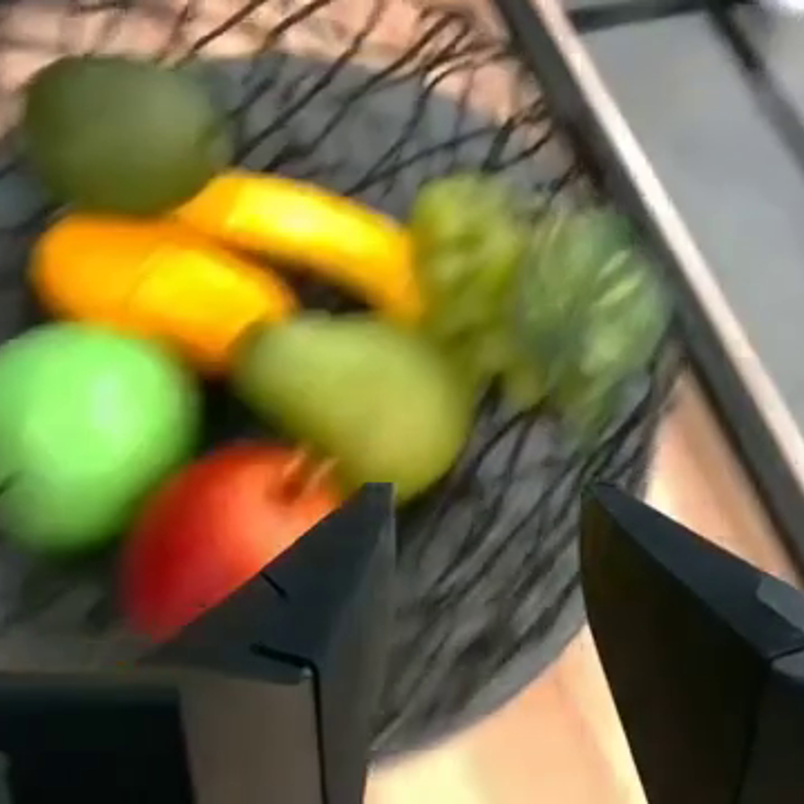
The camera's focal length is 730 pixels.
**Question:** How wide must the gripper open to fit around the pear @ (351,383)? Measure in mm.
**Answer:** approximately 56 mm

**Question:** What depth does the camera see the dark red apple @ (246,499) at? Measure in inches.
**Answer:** approximately 9.3 in

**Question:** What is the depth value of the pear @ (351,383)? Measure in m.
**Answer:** approximately 0.251 m

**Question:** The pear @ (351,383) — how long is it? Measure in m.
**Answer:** approximately 0.083 m

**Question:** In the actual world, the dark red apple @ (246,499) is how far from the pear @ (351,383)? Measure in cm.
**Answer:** approximately 5.2 cm

